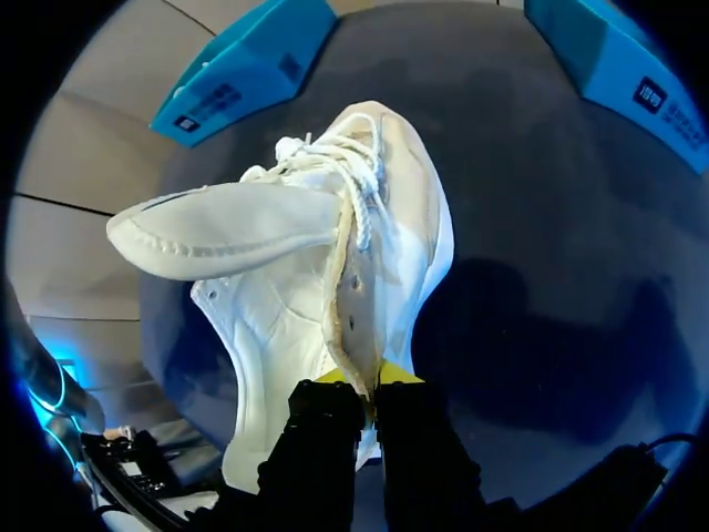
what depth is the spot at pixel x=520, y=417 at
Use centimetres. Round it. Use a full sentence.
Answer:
From where the picture was taken, the spot at pixel x=520, y=417 is about 15cm away.
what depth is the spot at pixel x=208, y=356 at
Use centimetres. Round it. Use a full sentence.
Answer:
From where the picture was taken, the spot at pixel x=208, y=356 is about 29cm away.
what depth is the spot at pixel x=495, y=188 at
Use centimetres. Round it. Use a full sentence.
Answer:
From where the picture was taken, the spot at pixel x=495, y=188 is about 18cm away.
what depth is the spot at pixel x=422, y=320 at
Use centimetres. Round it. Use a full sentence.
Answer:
From where the picture was taken, the spot at pixel x=422, y=320 is about 19cm away.
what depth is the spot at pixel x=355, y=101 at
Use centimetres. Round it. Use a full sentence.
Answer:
From where the picture was taken, the spot at pixel x=355, y=101 is about 23cm away.
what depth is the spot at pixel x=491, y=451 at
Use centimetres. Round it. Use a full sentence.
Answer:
From where the picture was taken, the spot at pixel x=491, y=451 is about 15cm away.
